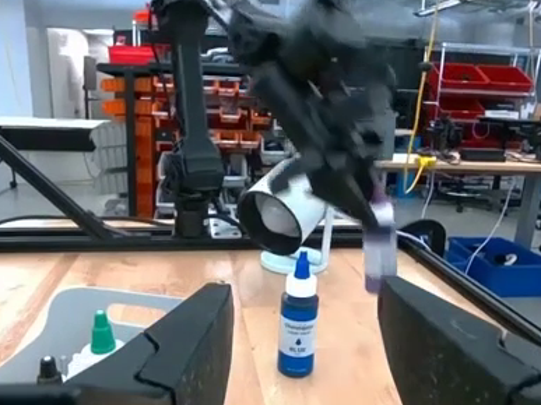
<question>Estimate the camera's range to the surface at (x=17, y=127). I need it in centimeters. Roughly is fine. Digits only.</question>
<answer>351</answer>
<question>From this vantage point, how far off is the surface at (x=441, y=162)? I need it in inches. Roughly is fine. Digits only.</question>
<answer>88</answer>
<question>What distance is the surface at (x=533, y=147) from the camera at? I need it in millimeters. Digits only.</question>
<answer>3050</answer>
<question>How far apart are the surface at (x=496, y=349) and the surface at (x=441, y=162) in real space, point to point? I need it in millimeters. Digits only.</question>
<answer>2310</answer>
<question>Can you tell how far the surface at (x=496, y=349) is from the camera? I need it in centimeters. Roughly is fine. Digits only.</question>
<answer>7</answer>
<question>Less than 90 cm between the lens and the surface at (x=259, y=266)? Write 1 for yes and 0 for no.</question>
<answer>1</answer>
